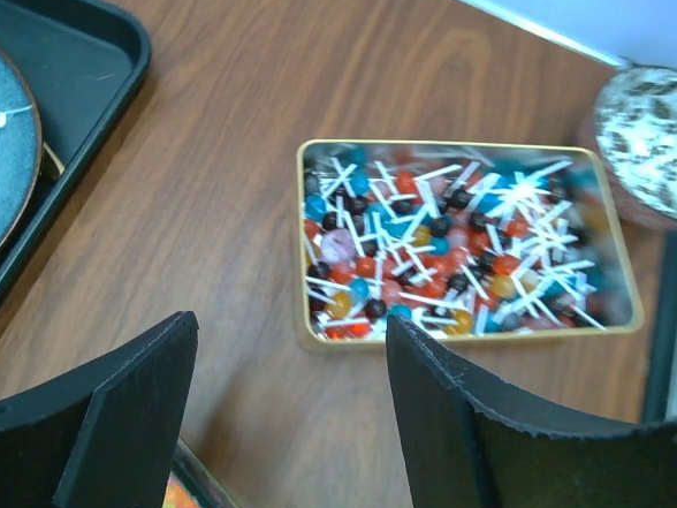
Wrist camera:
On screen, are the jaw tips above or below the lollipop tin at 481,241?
In the 2D image, the jaw tips are below the lollipop tin at 481,241.

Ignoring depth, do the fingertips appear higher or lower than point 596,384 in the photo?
In the photo, the fingertips appear higher than point 596,384.

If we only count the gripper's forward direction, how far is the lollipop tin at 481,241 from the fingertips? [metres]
0.114 metres along the approach axis.

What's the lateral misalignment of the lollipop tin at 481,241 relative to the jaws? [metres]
Maybe 0.115 metres to the right.

